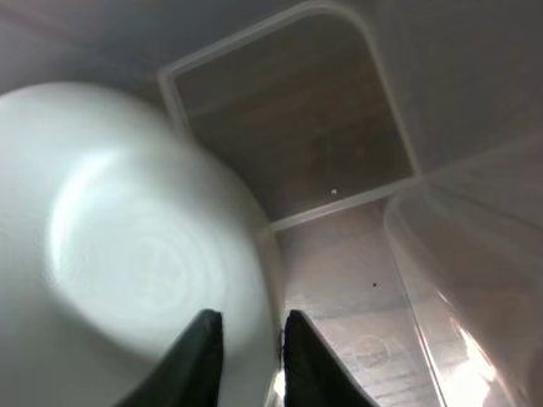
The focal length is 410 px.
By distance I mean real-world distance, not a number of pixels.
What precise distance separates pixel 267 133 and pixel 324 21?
4.3 cm

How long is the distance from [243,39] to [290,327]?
10.6cm

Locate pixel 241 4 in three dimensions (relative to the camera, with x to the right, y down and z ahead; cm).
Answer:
(-1.1, -7.2, 14.4)

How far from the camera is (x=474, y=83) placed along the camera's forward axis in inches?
5.23

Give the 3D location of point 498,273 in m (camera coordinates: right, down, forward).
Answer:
(0.075, 0.023, 0.139)

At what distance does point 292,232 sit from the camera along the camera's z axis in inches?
5.92

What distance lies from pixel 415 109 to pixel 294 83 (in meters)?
0.04

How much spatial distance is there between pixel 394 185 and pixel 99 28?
0.419ft

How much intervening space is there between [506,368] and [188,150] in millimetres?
134

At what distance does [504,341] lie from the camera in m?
0.14

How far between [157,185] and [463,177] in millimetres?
107

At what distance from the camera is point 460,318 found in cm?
14.4

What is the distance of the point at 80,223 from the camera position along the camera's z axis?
155mm

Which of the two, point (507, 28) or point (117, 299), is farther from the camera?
point (117, 299)

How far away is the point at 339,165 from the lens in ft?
0.47

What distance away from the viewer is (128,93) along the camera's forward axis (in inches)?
6.16

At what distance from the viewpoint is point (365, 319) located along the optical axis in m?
0.15

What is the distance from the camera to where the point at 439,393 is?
5.85 inches

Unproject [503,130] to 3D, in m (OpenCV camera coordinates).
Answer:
(0.074, -0.023, 0.133)

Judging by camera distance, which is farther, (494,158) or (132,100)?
(132,100)
